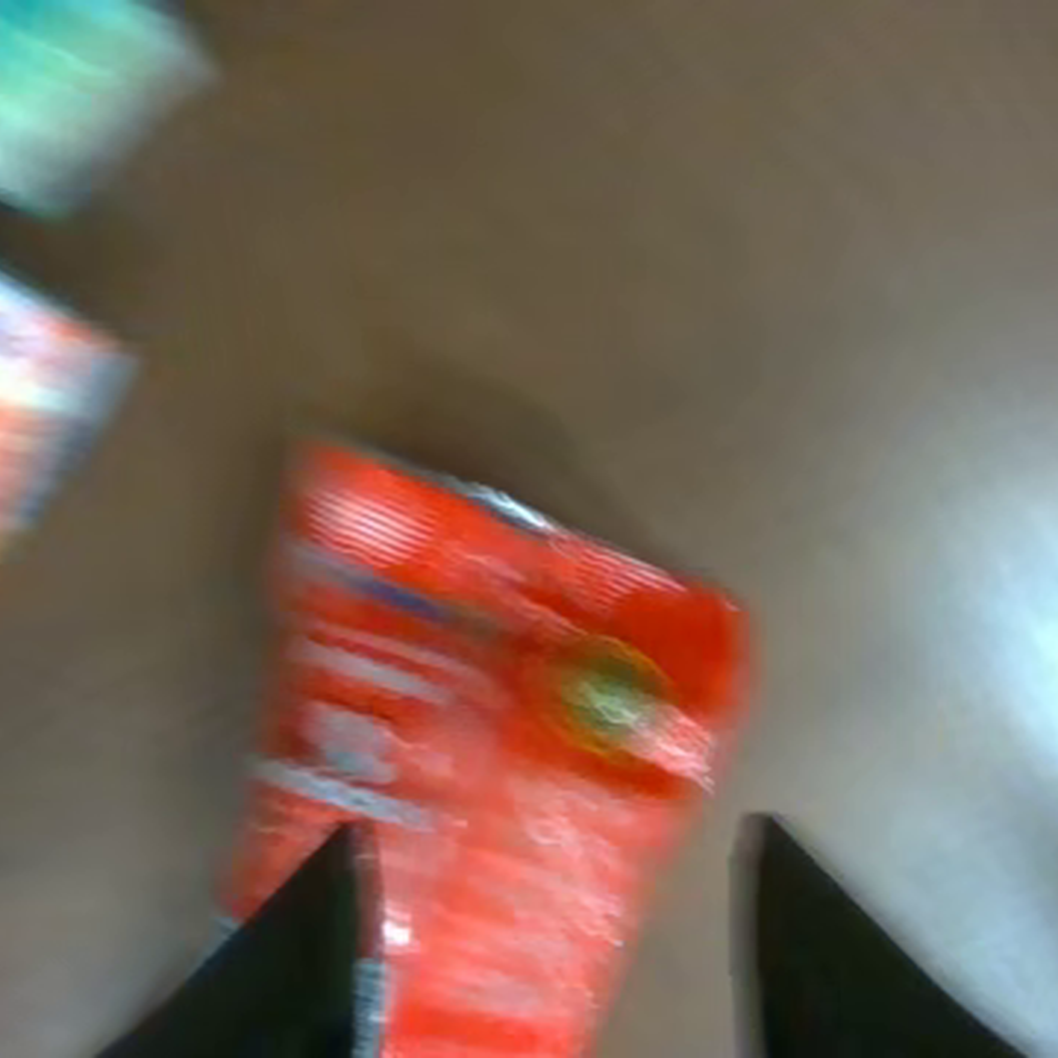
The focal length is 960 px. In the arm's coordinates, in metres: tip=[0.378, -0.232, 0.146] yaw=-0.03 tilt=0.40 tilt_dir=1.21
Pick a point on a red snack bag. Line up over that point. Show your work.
Red snack bag: at (512, 671)
Spot straight below the gripper: (483, 637)
Offset right in the image: about 0.006 m
Offset up in the image: about -0.008 m
Image right, in the arm's axes = (cos(yaw), sin(yaw)) = (cos(-0.03), sin(-0.03)) = (1.000, -0.030)
Image up, in the arm's axes = (-sin(yaw), cos(yaw)) = (0.030, 1.000)
Move = offset right * image right + offset up * image up = 0.006 * (1.000, -0.030) + (-0.008) * (0.030, 1.000) = (0.006, -0.008) m
New position = tip + move = (0.378, -0.232) + (0.006, -0.008) = (0.384, -0.240) m
Distance to move = sqrt(0.006^2 + (-0.008)^2) = 0.010 m
Lined up before the move (within 0.02 m)? 0.010 < 0.02, so yes
